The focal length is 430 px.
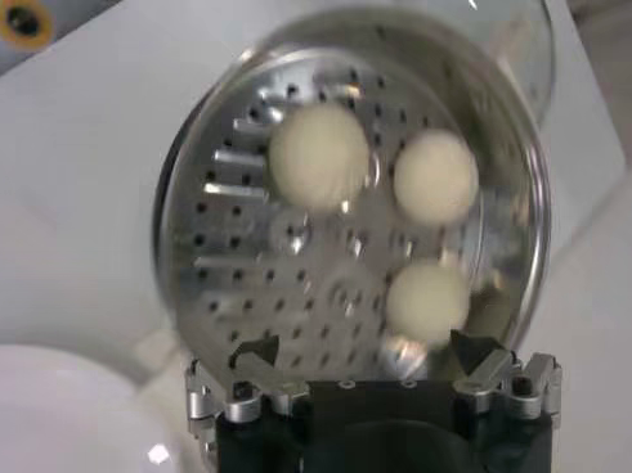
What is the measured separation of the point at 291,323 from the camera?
333mm

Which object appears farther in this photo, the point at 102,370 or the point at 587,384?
the point at 587,384

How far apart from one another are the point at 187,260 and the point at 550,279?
57.7cm

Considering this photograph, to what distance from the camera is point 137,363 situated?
0.432 m

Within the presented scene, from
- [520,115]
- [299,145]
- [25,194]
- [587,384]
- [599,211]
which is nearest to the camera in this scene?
[299,145]

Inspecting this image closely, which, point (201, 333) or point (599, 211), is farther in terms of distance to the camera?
point (599, 211)

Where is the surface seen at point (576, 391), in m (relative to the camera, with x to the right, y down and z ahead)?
(0.317, 0.189, 0.487)

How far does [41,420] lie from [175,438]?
118 mm

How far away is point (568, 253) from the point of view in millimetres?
656

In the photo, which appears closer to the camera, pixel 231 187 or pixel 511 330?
pixel 231 187

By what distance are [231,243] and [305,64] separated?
0.140m

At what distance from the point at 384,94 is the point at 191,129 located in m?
0.163

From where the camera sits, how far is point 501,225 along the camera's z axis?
370 mm

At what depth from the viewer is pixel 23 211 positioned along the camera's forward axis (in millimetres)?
387

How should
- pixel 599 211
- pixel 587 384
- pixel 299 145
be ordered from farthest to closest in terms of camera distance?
pixel 599 211 > pixel 587 384 > pixel 299 145

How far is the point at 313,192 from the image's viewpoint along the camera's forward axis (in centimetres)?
28.9

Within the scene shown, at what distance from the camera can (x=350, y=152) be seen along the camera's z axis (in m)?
0.285

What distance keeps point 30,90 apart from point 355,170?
0.978 ft

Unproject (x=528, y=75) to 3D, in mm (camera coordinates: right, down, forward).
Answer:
(309, -235, 595)

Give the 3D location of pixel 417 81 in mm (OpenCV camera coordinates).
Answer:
(84, -127, 343)

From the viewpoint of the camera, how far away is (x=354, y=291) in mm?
350

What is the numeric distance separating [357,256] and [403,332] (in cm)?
7.7

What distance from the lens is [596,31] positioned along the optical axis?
128.7 centimetres
